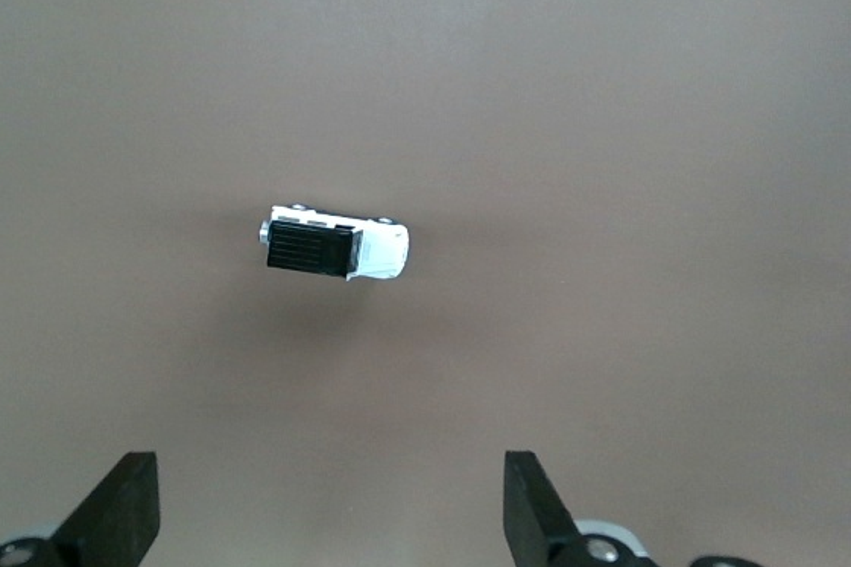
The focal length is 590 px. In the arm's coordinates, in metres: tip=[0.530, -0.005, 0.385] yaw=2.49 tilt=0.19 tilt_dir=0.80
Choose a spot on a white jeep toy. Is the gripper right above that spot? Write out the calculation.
White jeep toy: pixel (309, 240)
Spot straight below the gripper: (366, 193)
Offset right in the image ≈ -0.044 m
Offset up in the image ≈ -0.023 m
Image right, in the arm's axes = (cos(yaw), sin(yaw)) = (cos(2.49), sin(2.49)) = (-0.795, 0.606)
Image up, in the arm's axes = (-sin(yaw), cos(yaw)) = (-0.606, -0.795)
Move = offset right × image right + offset up × image up = -0.044 × (-0.795, 0.606) + (-0.023) × (-0.606, -0.795) = (0.049, -0.008) m
Goal = tip + move = (0.530, -0.005) + (0.049, -0.008) = (0.579, -0.013) m
Distance to move = √(0.049² + (-0.008)²) = 0.050 m
Lined up (within 0.02 m)? 0.050 ≥ 0.02, so no
